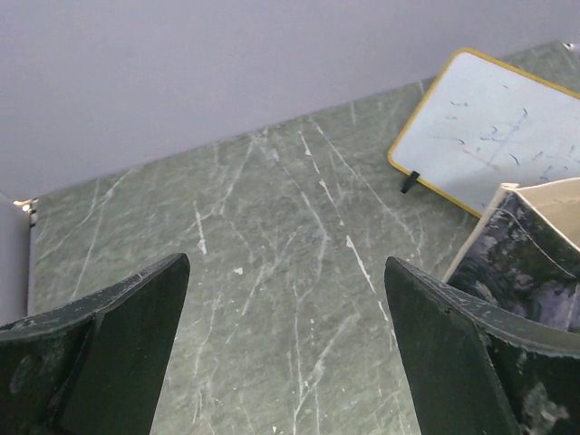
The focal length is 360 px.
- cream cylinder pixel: Not in view
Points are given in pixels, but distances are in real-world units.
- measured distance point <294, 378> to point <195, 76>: 0.470 meters
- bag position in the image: <535, 258>
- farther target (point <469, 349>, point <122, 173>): Point <122, 173>
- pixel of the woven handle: Not in frame
